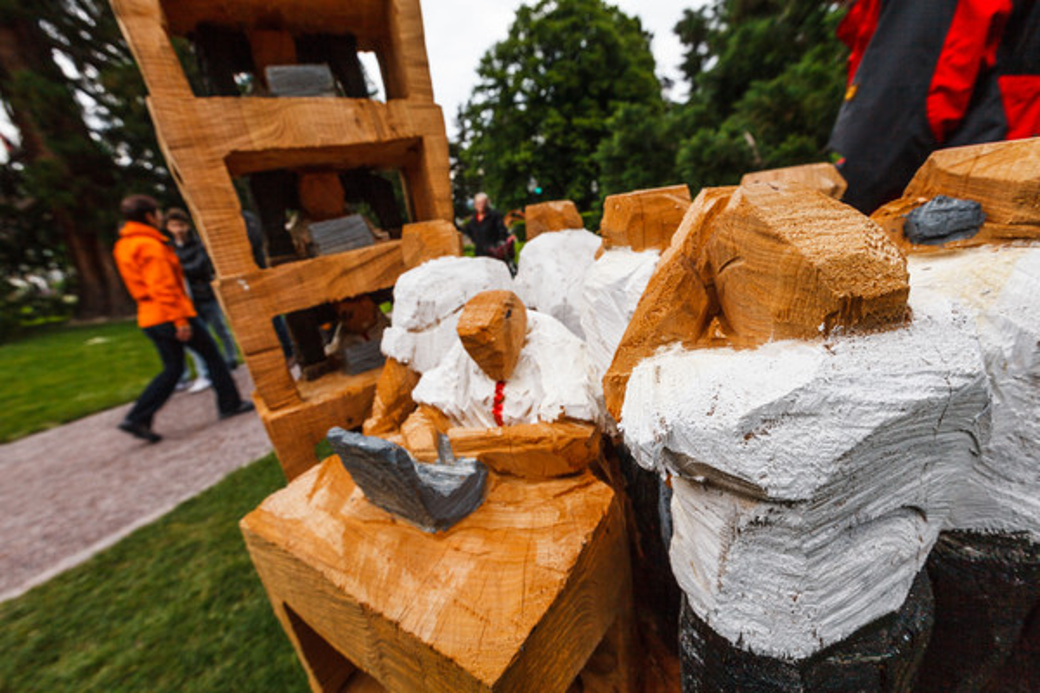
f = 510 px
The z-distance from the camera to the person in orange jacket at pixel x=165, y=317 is three hundred thirty-six centimetres.
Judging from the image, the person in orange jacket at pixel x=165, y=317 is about one hundred sixty centimetres long.
